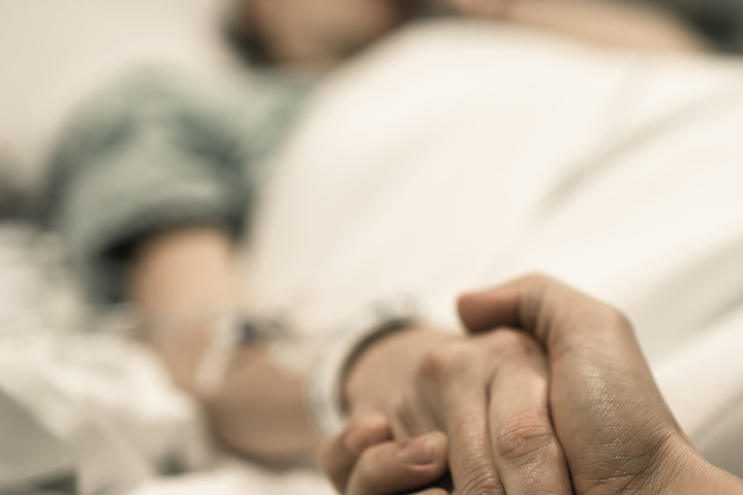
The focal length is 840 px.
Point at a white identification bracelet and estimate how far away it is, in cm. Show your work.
Location: (345, 357)
Opposite edges: (311, 416), (401, 296)
Apparent size = √((401 - 311)² + (416 - 296)²) = 150 px
Real size ≈ 5.5 cm
Distance from the camera = focal length × real size / apparent size = 840 × 5.5 / 150 = 30.8 cm
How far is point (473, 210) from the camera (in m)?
0.434
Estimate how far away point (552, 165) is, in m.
0.437
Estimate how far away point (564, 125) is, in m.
0.456
